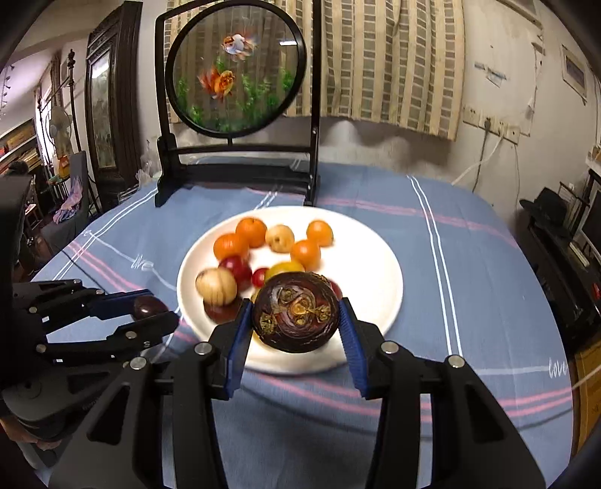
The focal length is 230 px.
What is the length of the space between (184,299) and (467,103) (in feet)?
3.87

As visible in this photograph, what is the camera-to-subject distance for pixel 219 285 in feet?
0.65

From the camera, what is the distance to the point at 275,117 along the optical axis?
0.37 m

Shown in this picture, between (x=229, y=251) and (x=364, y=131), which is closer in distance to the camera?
(x=229, y=251)

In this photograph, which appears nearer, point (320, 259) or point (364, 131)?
point (320, 259)

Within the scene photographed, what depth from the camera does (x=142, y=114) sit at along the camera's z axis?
3.648 feet

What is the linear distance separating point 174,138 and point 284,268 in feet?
1.52

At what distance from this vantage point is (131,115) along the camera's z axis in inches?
40.38

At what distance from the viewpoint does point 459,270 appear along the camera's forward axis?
0.880 feet

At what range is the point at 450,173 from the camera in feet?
2.85

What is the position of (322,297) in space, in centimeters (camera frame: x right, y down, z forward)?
(1.2, 2.5, 10.7)

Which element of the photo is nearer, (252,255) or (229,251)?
(229,251)

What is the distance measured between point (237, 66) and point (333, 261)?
0.38 meters

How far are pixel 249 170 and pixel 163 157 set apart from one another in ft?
0.70

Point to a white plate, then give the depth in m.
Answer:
[375, 263], 0.277 m

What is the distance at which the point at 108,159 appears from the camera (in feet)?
3.77

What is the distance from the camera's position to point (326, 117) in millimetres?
920

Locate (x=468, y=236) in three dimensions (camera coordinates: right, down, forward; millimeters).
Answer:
(298, -16, 323)

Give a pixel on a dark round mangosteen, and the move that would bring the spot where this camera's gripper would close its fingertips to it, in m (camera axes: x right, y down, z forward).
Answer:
[296, 312], offset (-0.002, -0.005, -0.025)

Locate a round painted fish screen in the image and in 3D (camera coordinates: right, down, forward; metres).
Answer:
(236, 71), at (-0.113, -0.320, 0.326)
